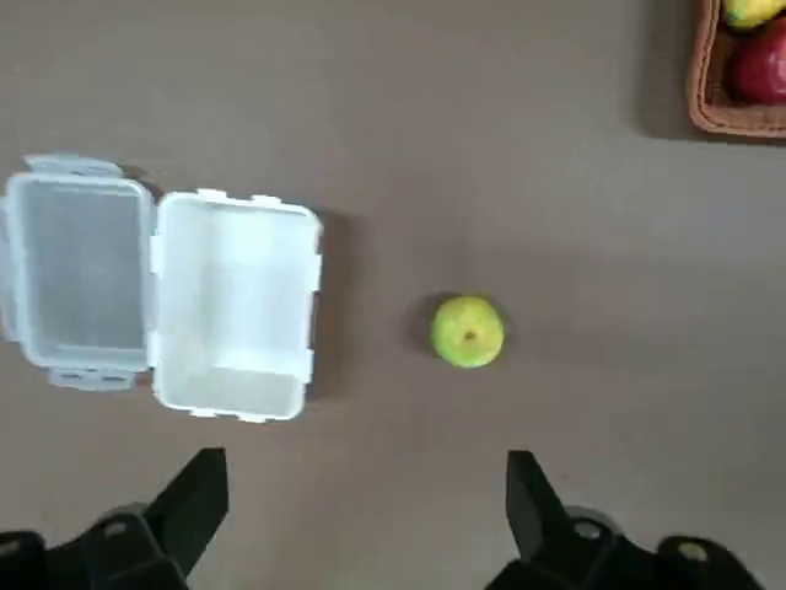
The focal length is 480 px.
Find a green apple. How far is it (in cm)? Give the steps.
Pixel: (468, 331)
Opposite edges: (432, 332), (504, 332)
Size in pixels = 504 - 432 = 72 px
Physical size ≈ 7.9 cm
Distance from the camera = focal length * physical size / size in pixels = 480 * 7.9 / 72 = 52.7 cm
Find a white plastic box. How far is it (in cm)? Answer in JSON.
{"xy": [198, 294], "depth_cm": 53.9}
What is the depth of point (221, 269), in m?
0.554
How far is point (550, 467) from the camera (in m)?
0.624
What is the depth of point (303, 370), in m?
0.489
